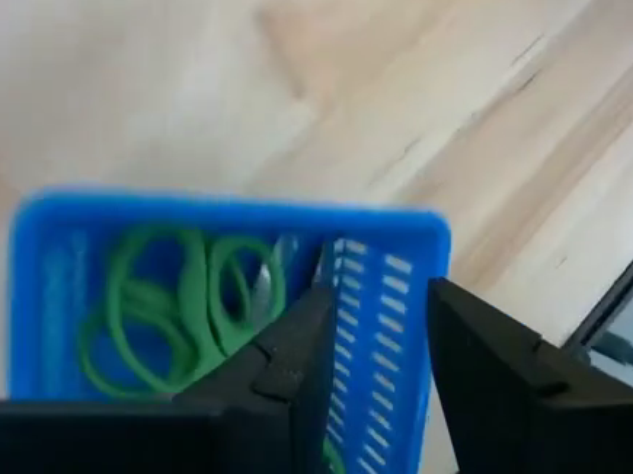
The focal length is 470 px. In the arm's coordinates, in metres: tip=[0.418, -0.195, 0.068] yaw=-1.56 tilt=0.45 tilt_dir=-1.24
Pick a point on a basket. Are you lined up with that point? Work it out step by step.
Basket: at (384, 246)
Spot straight below the gripper: (283, 231)
Gap right in the image: about 0.029 m
Gap up in the image: about -0.003 m
Image right, in the arm's axes = (cos(yaw), sin(yaw)) = (cos(-1.56), sin(-1.56)) = (0.011, -1.000)
Image up, in the arm's axes = (-sin(yaw), cos(yaw)) = (1.000, 0.011)
Move = gap right * image right + gap up * image up = 0.029 * (0.011, -1.000) + (-0.003) * (1.000, 0.011) = (-0.003, -0.029) m
New position = tip + move = (0.418, -0.195) + (-0.003, -0.029) = (0.415, -0.224) m
Distance to move = sqrt((-0.003)^2 + (-0.029)^2) = 0.029 m
Lined up (within 0.02 m)? 0.029 >= 0.02, so no
